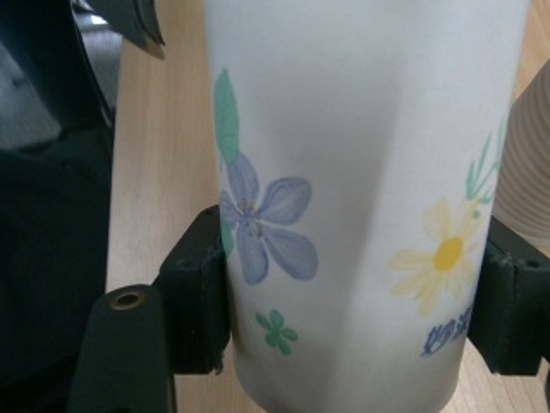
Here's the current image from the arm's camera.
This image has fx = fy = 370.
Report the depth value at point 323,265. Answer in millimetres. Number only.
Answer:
61
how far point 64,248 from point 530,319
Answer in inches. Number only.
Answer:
11.7
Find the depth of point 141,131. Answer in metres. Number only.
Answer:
0.248
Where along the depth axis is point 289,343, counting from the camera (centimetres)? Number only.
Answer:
7.0
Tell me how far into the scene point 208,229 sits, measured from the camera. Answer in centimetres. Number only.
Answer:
8.7
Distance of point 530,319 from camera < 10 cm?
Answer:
yes
